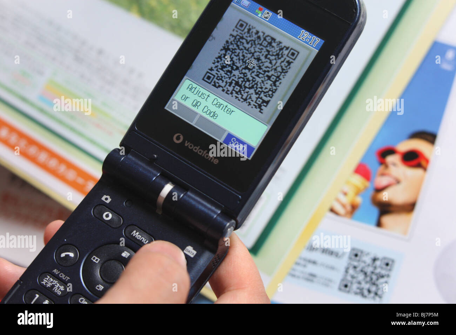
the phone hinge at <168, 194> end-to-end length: 4.8 centimeters.
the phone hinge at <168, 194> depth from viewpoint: 19.6 centimeters.
